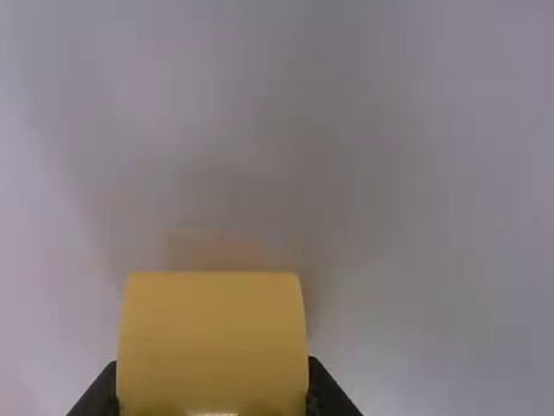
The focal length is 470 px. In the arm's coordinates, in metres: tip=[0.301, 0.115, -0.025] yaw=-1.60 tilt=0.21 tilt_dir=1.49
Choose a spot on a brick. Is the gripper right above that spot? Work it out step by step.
Brick: at (213, 340)
Where the gripper would land: (215, 385)
Error right in the image ≈ 0.001 m
Error up in the image ≈ 0.020 m
Image right, in the arm's axes = (cos(yaw), sin(yaw)) = (cos(-1.60), sin(-1.60)) = (-0.029, -1.000)
Image up, in the arm's axes = (-sin(yaw), cos(yaw)) = (1.000, -0.029)
Move = error right × image right + error up × image up = 0.001 × (-0.029, -1.000) + 0.020 × (1.000, -0.029) = (0.020, -0.002) m
New position = tip + move = (0.301, 0.115) + (0.020, -0.002) = (0.321, 0.113) m
Length of the move = √(0.020² + (-0.002)²) = 0.02010 m
Lined up (within 0.02 m)? 0.02010 ≥ 0.02, so no
